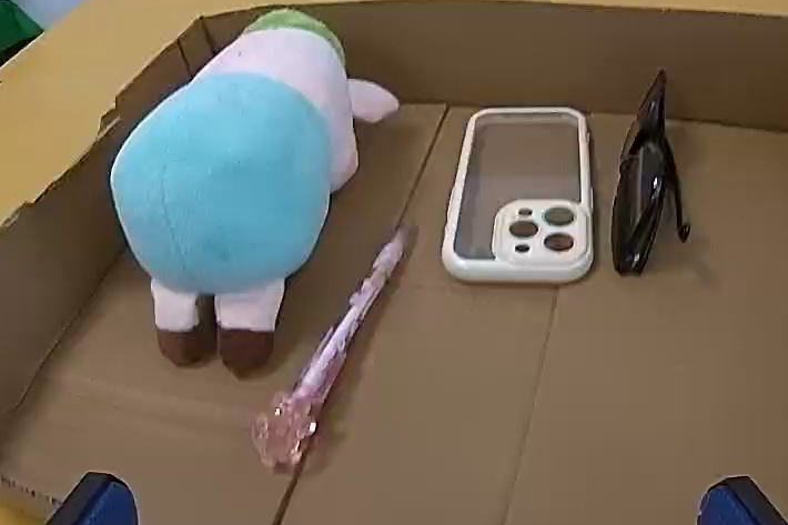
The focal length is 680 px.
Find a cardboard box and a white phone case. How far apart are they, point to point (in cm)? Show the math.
Cardboard box: at (509, 468), depth ≈ 26.0 cm
White phone case: at (522, 199), depth ≈ 36.0 cm
Gap across the image ≈ 11.9 cm
Depth gap = 36.0 − 26.0 = 10.0 cm
Straight-line distance = √(gap across the image² + depth gap²) = √(11.9² + 10.0²) = 15.5 cm
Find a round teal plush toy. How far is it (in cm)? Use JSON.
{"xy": [225, 179], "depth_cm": 27.0}
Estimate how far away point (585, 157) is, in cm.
37.3
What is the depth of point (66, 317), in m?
0.350
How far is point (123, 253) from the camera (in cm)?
38.9
